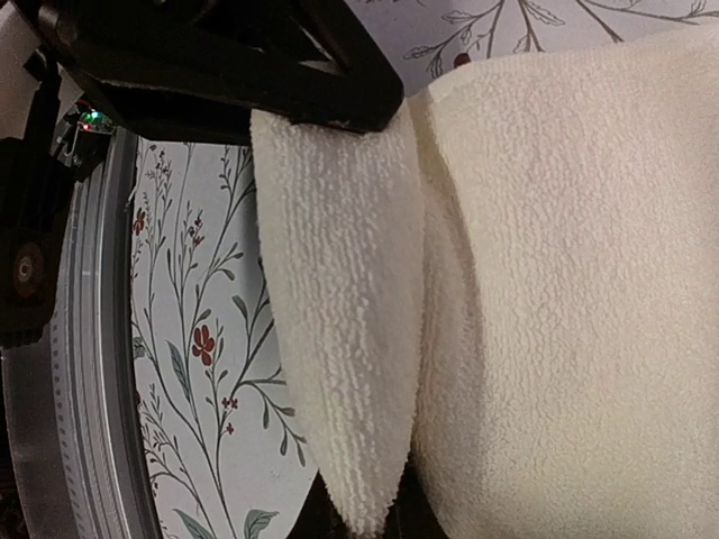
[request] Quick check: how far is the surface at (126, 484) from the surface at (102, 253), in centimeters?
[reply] approx 14.8 cm
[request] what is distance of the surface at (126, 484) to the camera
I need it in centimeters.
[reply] It's about 17.6 cm away.
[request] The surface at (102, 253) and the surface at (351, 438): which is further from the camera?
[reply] Probably the surface at (102, 253).
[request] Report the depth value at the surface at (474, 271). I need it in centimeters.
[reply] Roughly 9.1 cm.
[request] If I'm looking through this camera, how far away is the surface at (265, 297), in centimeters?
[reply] I'd say 13.1 cm.
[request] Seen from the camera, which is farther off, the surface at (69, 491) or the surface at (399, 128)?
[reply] That's the surface at (69, 491).
